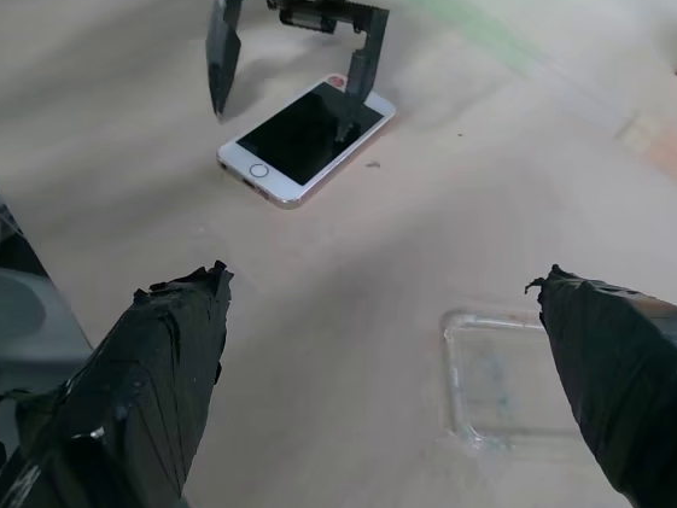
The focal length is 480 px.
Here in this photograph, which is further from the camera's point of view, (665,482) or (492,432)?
(492,432)

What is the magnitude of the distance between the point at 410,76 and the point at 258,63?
4.22 inches

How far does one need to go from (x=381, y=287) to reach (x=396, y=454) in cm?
7.8

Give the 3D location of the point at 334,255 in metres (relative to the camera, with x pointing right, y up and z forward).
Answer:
(-0.002, -0.001, 0.244)

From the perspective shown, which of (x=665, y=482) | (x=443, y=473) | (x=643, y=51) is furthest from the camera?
(x=643, y=51)

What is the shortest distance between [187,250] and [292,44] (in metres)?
0.19

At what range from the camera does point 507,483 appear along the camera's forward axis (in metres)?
0.20

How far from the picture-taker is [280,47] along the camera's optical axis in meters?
0.34

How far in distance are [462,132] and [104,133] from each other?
0.723 ft

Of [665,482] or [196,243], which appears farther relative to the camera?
[196,243]

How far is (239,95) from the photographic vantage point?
0.989ft

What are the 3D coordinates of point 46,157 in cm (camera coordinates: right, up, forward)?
(-16.1, 5.3, 25.8)

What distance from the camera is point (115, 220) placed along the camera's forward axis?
0.24m

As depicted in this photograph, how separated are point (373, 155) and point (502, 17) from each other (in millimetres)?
224

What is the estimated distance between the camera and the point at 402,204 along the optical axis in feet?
0.89

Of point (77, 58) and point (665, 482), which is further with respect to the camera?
point (77, 58)

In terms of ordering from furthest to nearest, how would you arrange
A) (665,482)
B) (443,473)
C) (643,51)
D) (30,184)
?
(643,51) → (30,184) → (443,473) → (665,482)

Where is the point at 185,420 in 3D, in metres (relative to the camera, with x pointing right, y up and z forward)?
(-0.025, -0.027, 0.076)

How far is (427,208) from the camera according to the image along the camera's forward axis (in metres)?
0.27

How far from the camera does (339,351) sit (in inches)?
8.45

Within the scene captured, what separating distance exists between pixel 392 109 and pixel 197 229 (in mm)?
153

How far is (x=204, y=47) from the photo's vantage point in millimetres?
325

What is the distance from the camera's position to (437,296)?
238mm
